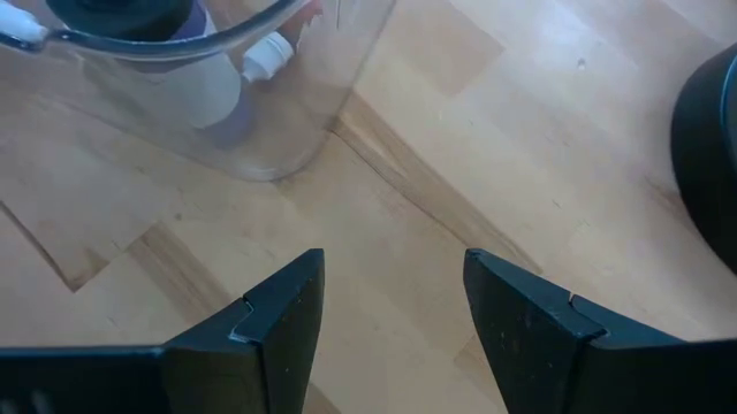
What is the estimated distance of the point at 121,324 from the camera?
0.149m

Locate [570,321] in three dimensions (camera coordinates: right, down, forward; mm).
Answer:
(35, 20, 64)

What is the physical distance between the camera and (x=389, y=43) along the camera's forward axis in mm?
188

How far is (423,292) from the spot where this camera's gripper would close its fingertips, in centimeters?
5.4

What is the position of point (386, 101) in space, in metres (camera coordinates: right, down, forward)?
(0.009, -0.050, 0.180)

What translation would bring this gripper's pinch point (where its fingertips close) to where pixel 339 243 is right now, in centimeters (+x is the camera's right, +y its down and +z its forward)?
(-2.3, -0.3, 5.3)

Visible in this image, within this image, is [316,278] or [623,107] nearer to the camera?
[316,278]

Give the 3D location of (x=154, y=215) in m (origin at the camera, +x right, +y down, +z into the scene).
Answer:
(-0.091, 0.004, 0.161)

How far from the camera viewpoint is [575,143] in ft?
0.588

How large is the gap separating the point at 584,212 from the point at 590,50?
88mm

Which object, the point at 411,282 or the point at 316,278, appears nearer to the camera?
the point at 316,278

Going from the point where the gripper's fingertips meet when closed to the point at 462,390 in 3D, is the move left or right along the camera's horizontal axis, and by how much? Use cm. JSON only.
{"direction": "right", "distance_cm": 2.7}

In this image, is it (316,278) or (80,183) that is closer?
(316,278)

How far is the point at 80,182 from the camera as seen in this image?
0.533 ft

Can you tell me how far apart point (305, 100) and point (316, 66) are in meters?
0.019

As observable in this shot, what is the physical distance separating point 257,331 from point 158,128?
144 mm

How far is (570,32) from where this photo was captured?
0.639 feet

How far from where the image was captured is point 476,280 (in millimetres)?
97

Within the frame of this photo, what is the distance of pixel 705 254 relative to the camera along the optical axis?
16.9 centimetres

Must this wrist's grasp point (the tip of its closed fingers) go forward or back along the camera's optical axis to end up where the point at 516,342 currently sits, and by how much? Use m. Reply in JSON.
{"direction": "back", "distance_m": 0.031}

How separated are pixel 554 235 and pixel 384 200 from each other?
7.8cm

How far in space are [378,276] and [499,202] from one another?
64 millimetres

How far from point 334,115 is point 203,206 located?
0.234 feet

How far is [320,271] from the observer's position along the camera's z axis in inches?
3.89

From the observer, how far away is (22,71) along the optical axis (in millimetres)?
174
